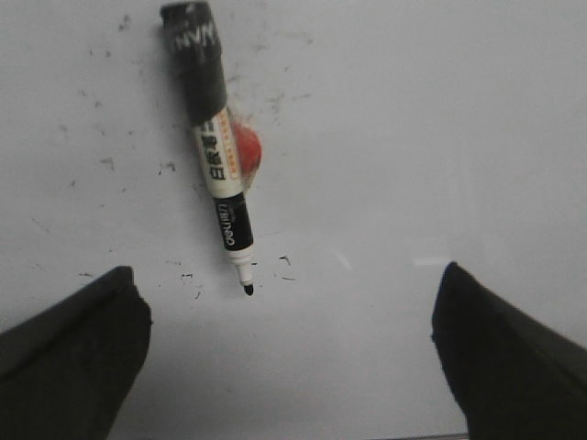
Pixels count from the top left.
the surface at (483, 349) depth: 8.7 centimetres
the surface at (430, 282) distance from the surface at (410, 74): 11.7 centimetres
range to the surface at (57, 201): 22.3 centimetres
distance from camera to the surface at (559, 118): 22.2 centimetres
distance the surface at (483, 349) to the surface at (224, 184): 13.6 centimetres
